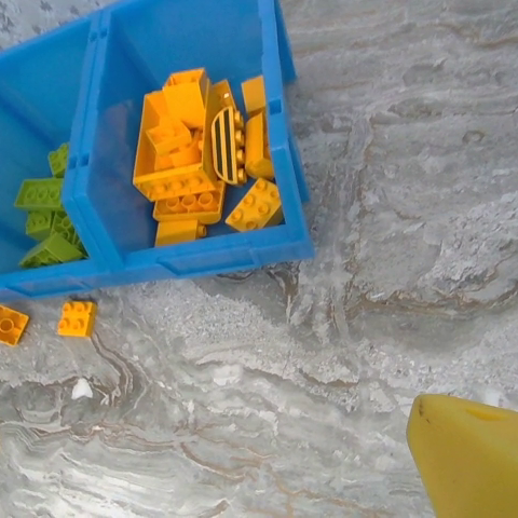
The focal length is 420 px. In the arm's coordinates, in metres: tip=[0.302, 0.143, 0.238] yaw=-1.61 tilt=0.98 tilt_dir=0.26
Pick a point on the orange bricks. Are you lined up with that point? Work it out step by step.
Orange bricks: at (175, 178)
Spot straight below the gripper: (339, 453)
Gap right in the picture: about -0.089 m
Gap up in the picture: about 0.209 m
Picture right, in the arm's axes = (cos(yaw), sin(yaw)) = (cos(-1.61), sin(-1.61)) = (-0.039, -0.999)
Picture up, in the arm's axes = (-sin(yaw), cos(yaw)) = (0.999, -0.039)
Move = gap right * picture right + gap up * picture up = -0.089 * (-0.039, -0.999) + 0.209 * (0.999, -0.039) = (0.212, 0.081) m
Target = tip + move = (0.302, 0.143) + (0.212, 0.081) = (0.514, 0.224) m
Distance to move = sqrt(0.212^2 + 0.081^2) = 0.227 m
Lined up (within 0.02 m)? 0.227 >= 0.02, so no
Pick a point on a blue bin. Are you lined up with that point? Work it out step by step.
Blue bin: at (186, 261)
Spot straight below the gripper: (339, 453)
Gap right in the picture: about -0.082 m
Gap up in the picture: about 0.133 m
Picture right, in the arm's axes = (cos(yaw), sin(yaw)) = (cos(-1.61), sin(-1.61)) = (-0.039, -0.999)
Picture up, in the arm's axes = (-sin(yaw), cos(yaw)) = (0.999, -0.039)
Move = gap right * picture right + gap up * picture up = -0.082 * (-0.039, -0.999) + 0.133 * (0.999, -0.039) = (0.136, 0.077) m
Target = tip + move = (0.302, 0.143) + (0.136, 0.077) = (0.438, 0.220) m
Distance to move = sqrt(0.136^2 + 0.077^2) = 0.156 m
Lined up (within 0.02 m)? 0.156 >= 0.02, so no
